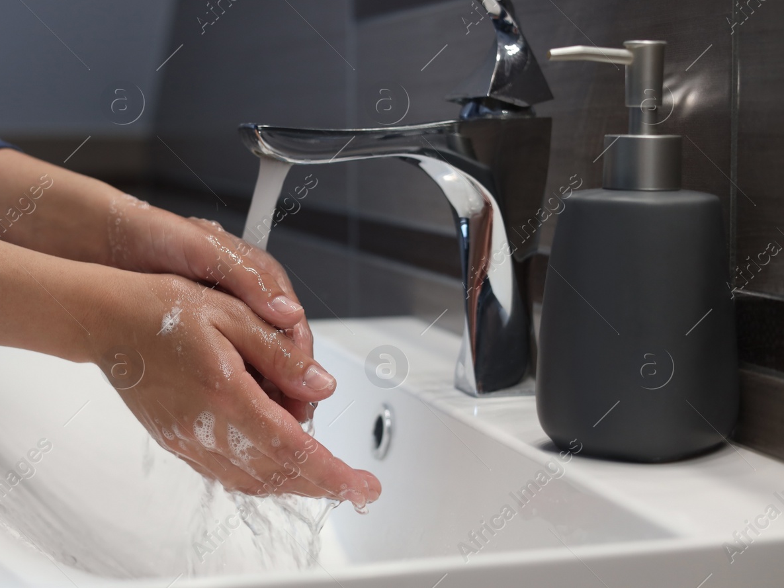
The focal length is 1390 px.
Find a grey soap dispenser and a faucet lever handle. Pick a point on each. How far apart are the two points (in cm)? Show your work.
Grey soap dispenser: pixel (638, 295), depth: about 52.9 cm
Faucet lever handle: pixel (507, 51), depth: about 61.3 cm
Offset across the image: about 10.9 cm
Depth offset = 61.3 - 52.9 = 8.4 cm
Total distance = sqrt(offset across the image^2 + depth offset^2) = sqrt(10.9^2 + 8.4^2) = 13.8 cm
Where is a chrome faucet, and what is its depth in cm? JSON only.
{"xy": [466, 174], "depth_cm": 62.6}
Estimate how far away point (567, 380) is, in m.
0.545
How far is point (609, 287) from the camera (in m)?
0.534
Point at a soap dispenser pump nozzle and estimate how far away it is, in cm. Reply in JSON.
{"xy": [644, 106], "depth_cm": 54.3}
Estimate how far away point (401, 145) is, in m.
0.610
